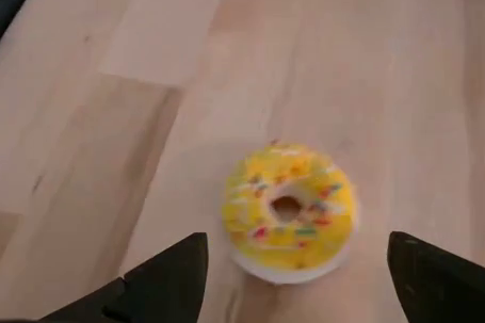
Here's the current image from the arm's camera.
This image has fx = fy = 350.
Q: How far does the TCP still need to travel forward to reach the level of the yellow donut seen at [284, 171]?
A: Approx. 22 millimeters.
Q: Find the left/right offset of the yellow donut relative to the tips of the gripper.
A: 5 millimeters to the left.
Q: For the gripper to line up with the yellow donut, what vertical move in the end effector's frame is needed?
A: 17 millimeters up.
